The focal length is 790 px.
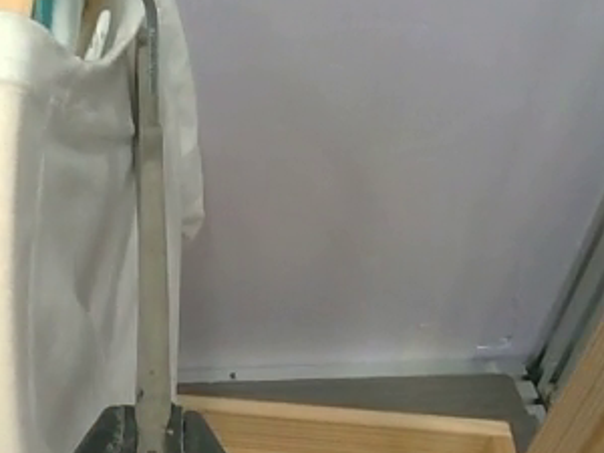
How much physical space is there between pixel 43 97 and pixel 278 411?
0.51 m

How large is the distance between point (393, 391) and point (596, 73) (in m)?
0.32

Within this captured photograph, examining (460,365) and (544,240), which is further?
(460,365)

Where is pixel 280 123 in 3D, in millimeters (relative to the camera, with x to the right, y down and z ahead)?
(-18, -76, 616)

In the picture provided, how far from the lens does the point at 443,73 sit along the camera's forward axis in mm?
615

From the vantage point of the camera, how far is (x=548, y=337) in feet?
2.62

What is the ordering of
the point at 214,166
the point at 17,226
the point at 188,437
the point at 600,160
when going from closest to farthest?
1. the point at 188,437
2. the point at 17,226
3. the point at 214,166
4. the point at 600,160

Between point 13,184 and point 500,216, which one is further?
point 500,216

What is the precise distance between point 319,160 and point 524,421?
1.049ft

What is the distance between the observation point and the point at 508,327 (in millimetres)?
798

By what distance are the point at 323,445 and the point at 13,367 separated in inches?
21.55

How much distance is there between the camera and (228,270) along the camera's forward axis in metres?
0.69

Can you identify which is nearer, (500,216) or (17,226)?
(17,226)

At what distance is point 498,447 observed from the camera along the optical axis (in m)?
0.65

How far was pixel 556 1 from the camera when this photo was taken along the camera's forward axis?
23.46 inches

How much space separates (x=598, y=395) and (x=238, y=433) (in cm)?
31.5

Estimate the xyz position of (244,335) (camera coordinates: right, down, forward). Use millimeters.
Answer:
(-54, 103, 746)

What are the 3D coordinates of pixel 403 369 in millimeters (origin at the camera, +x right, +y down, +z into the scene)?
(97, 140, 785)

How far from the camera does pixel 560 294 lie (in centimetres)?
77.5

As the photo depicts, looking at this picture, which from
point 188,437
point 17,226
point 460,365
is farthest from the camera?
point 460,365

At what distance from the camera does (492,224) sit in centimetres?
71.2

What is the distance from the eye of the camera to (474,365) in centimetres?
80.3

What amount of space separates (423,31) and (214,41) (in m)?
0.15
